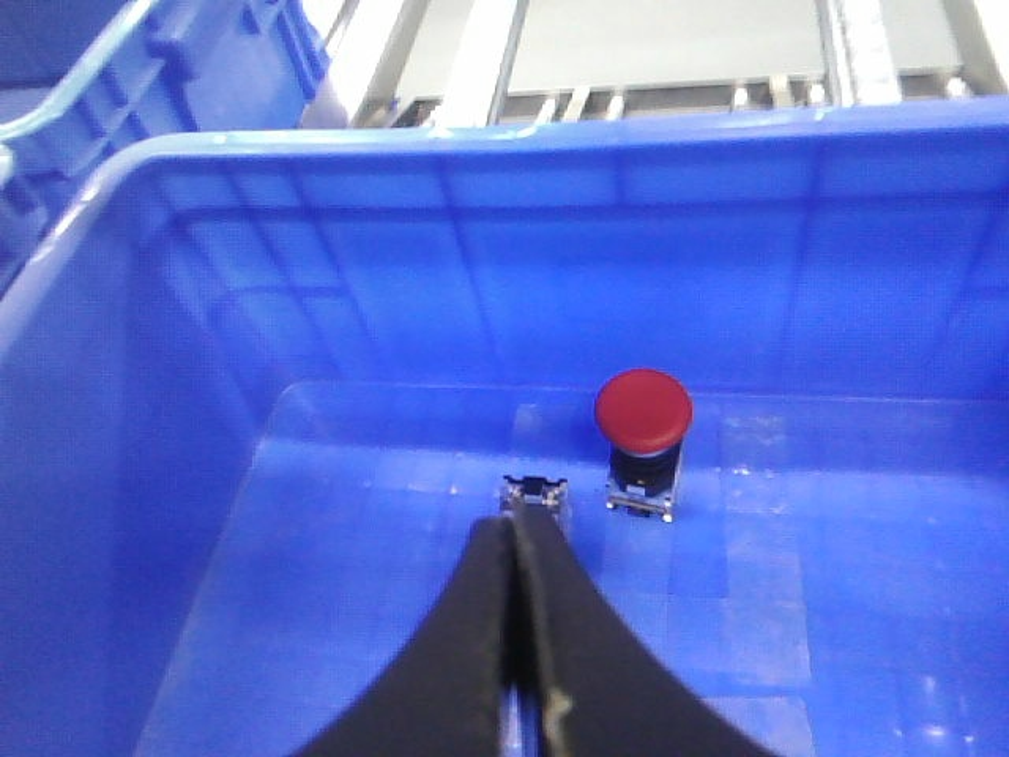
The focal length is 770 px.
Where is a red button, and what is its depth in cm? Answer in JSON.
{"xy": [642, 406], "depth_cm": 30.9}
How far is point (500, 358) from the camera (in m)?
0.39
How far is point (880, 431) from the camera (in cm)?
36.6
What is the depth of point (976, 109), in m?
0.26
